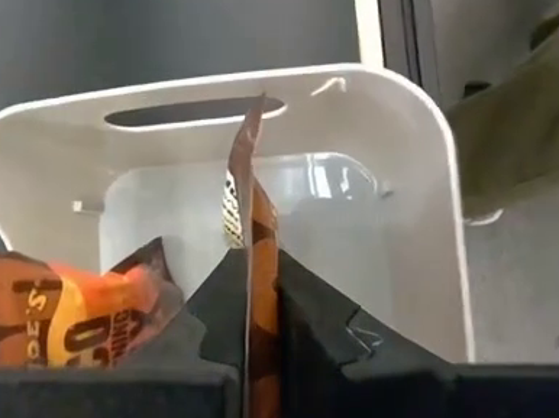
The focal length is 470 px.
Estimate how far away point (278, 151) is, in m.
0.181
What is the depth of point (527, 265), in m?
0.826
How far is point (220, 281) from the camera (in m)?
0.085
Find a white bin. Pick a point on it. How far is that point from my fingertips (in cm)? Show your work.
Where the fingertips would meet: at (257, 268), depth ≈ 11.0 cm
White bin: at (83, 187), depth ≈ 19.0 cm
Ahead = object depth - fingertip depth = 19.0 - 11.0 = 8.0 cm
Right of the fingertips ≈ -6.3 cm
Down from the fingertips ≈ -1.9 cm
Distance = sqrt(ahead^2 + right^2 + down^2) = sqrt(8.0^2 + (-6.3)^2 + (-1.9)^2) = 10.4 cm
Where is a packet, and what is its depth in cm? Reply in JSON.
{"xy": [25, 311], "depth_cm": 10.3}
